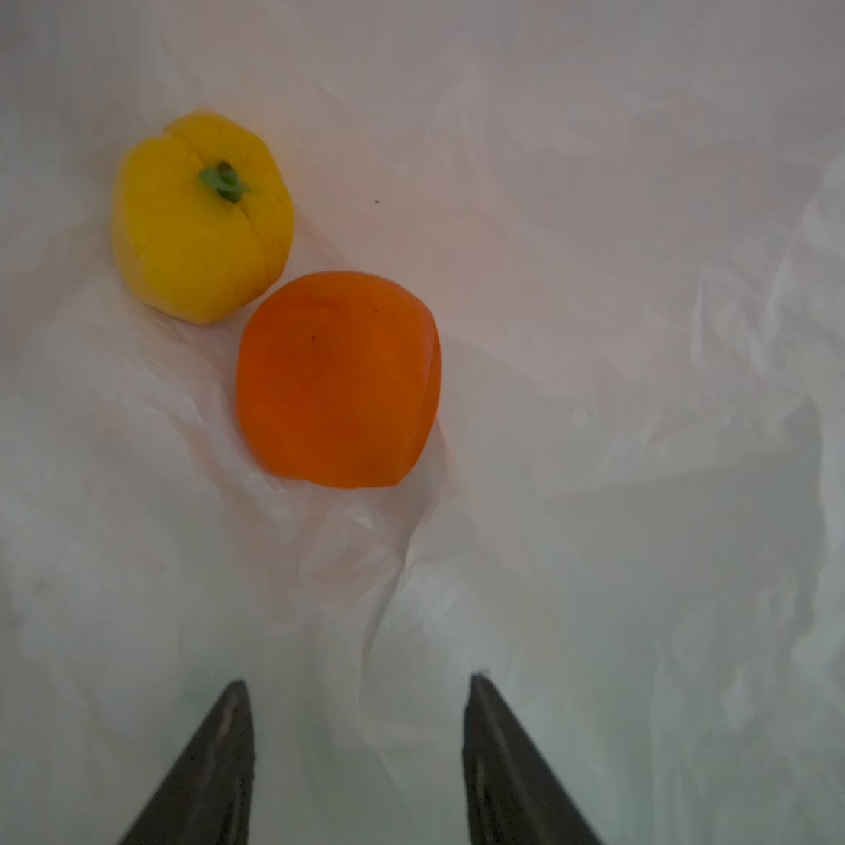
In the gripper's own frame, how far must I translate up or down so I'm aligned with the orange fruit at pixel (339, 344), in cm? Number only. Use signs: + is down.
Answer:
-3.1
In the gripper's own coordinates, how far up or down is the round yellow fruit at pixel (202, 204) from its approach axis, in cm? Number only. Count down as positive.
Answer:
-6.8
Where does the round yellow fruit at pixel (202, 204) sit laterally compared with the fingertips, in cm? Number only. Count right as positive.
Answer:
-5.5
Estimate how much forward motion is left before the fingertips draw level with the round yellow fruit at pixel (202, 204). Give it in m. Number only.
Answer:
0.120
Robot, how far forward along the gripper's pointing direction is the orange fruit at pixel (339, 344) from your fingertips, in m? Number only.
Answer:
0.095
